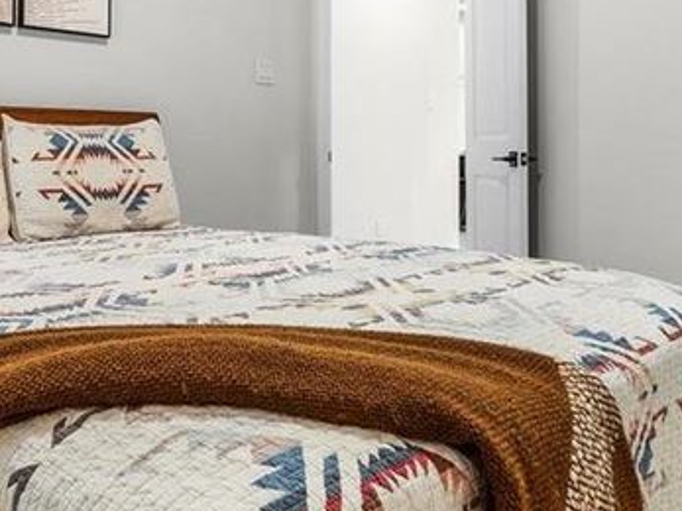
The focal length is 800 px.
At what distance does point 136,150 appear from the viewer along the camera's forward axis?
2760mm

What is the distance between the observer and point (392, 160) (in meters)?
5.96

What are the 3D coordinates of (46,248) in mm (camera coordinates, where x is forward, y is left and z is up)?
(2180, 835, 20)

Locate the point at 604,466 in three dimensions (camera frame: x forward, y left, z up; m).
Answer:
(1.09, -0.31, -0.25)

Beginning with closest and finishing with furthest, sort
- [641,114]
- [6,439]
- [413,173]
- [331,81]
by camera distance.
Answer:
[6,439], [641,114], [331,81], [413,173]

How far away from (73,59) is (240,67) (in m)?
0.97

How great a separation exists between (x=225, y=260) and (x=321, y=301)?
529 mm

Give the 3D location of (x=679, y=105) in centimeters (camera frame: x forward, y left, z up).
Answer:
(310, -122, 57)

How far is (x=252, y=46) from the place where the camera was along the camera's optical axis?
3.86m

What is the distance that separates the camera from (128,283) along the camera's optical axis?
5.44ft

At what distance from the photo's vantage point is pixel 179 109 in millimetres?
3529

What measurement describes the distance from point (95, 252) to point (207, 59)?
177cm

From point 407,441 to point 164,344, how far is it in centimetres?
33

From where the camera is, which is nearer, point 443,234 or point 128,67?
point 128,67

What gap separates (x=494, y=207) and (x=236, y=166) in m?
1.24

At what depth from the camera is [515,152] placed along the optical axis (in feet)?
12.2

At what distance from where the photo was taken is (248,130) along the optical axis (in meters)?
3.90

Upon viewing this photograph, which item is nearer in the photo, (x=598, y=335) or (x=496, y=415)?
(x=496, y=415)

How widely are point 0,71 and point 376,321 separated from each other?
2112mm

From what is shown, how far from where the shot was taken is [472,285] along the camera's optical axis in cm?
169

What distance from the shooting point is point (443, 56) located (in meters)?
5.87

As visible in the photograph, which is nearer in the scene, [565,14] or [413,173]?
[565,14]

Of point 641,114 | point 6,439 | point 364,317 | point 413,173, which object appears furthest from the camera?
point 413,173
